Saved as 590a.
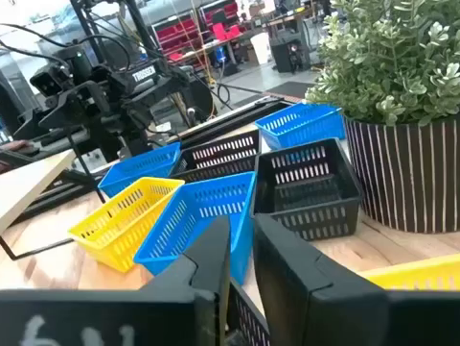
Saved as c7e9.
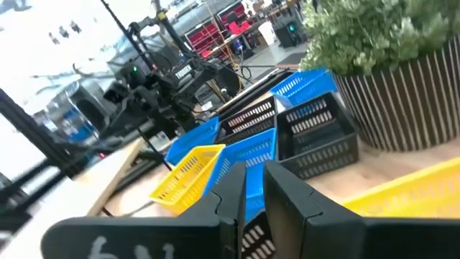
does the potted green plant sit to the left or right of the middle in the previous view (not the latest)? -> Right
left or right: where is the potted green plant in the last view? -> Right
